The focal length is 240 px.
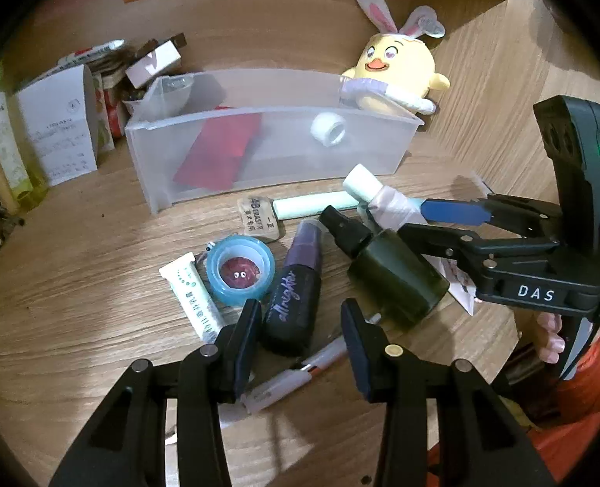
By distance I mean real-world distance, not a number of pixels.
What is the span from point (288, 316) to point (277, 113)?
0.130 metres

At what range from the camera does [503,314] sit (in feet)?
0.501

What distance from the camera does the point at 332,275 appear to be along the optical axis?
0.158 meters

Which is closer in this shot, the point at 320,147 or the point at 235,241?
the point at 235,241

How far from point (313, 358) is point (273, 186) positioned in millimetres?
148

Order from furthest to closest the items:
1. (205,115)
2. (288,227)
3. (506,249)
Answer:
1. (288,227)
2. (205,115)
3. (506,249)

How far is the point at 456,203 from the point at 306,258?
0.127m

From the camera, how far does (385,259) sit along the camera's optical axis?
12.8 centimetres

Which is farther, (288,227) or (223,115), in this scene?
(288,227)

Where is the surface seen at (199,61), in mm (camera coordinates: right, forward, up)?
(-160, 273, 291)

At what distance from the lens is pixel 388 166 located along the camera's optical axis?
24.1cm

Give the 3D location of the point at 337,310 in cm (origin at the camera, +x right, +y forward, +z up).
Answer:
(2.3, 14.2, -4.1)

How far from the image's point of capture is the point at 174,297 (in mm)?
130

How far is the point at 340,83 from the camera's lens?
11.35 inches

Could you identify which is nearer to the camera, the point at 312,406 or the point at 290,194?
the point at 312,406

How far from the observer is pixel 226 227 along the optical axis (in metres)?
0.171

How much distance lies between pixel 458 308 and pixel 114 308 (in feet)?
0.806

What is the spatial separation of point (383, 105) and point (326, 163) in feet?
0.407

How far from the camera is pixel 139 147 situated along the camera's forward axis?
12.0 centimetres

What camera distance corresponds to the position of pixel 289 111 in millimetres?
149

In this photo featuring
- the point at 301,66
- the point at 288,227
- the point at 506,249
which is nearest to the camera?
the point at 506,249

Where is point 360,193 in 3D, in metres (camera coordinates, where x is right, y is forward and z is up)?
(0.043, 0.162, 0.035)

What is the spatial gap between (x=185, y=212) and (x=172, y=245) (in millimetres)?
33
